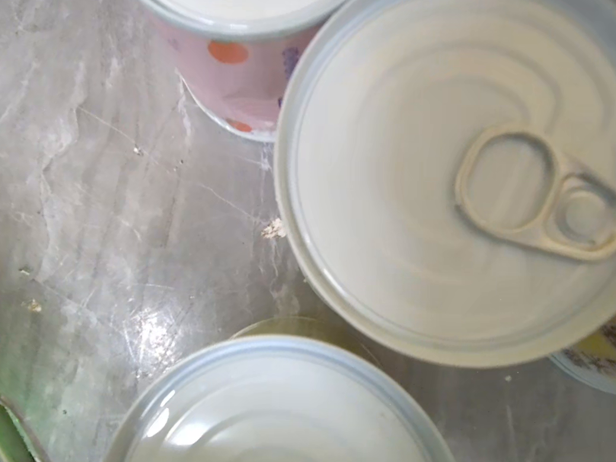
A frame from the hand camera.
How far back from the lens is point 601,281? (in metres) 0.08
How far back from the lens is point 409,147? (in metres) 0.08
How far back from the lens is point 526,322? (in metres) 0.08
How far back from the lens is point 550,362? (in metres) 0.14
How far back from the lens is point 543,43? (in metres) 0.09
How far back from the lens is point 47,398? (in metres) 0.13
